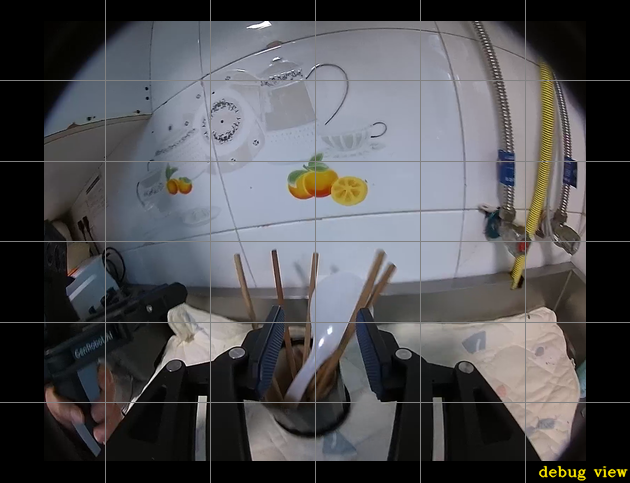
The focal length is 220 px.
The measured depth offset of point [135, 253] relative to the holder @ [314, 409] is 246 millimetres.
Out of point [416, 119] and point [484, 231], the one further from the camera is point [484, 231].
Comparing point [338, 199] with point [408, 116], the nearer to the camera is point [408, 116].
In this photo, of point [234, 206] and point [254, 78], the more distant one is point [234, 206].
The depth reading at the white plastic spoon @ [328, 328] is 213 millimetres.
